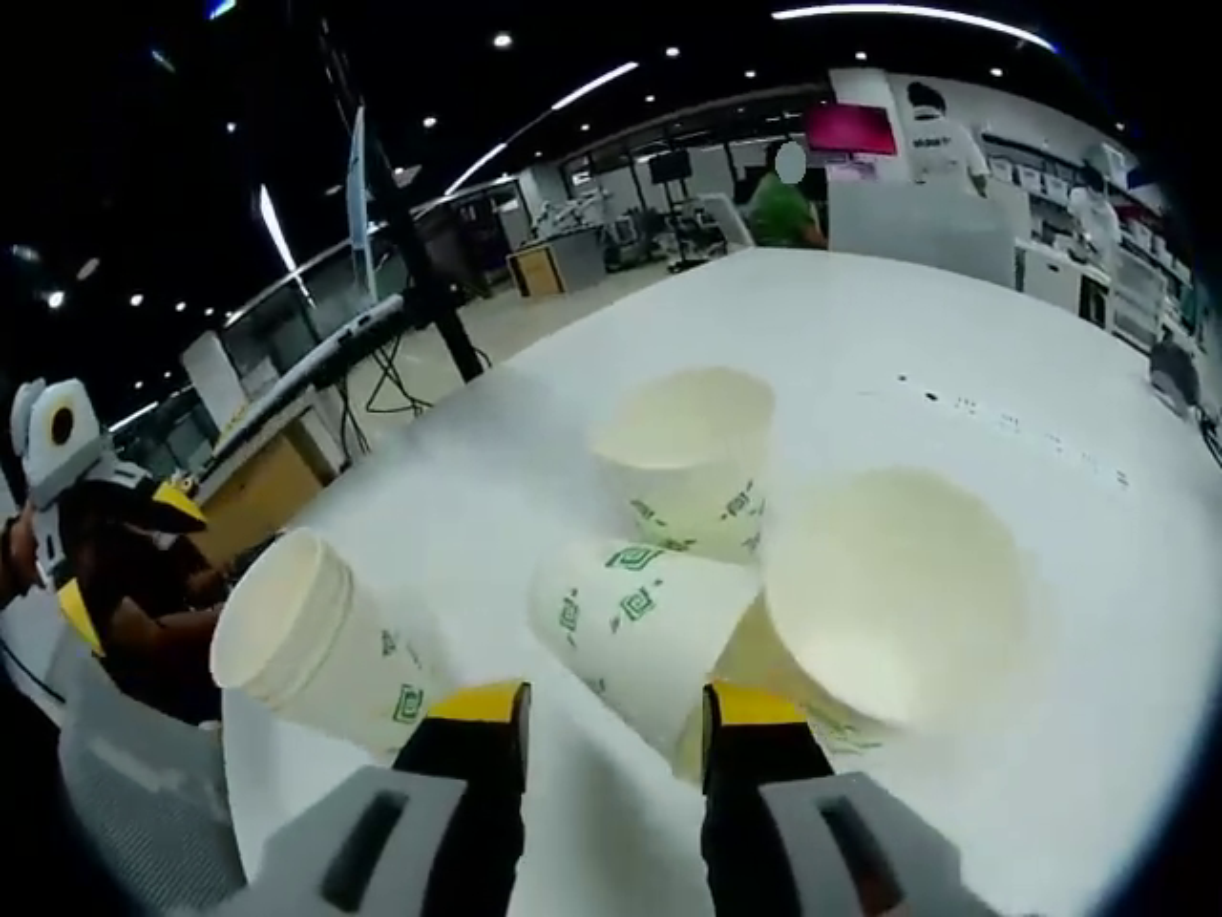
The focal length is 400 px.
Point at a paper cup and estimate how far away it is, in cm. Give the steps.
Pixel: (680, 449)
Edge pixels: (595, 451), (764, 467)
Apparent span = sqrt((764 - 595)**2 + (467 - 451)**2) = 170 px
Physical span ~ 6.3 cm
Depth = focal length * physical span / apparent span = 400 * 6.3 / 170 = 14.8 cm
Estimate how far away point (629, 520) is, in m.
0.235
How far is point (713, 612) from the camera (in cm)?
9.8
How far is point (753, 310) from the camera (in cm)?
46.6
